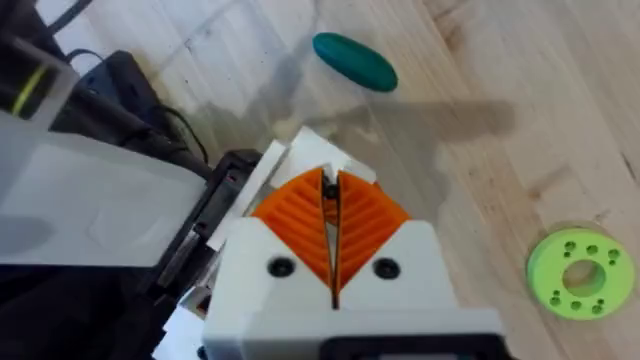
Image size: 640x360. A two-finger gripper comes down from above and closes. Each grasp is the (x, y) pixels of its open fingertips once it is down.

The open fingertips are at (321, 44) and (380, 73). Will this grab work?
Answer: No

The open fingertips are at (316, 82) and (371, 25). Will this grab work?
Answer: Yes

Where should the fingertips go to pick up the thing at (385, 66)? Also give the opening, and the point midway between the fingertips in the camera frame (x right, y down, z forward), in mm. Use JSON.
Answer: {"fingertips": [[341, 87], [371, 37]], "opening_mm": 56, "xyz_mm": [31, -110, 359]}

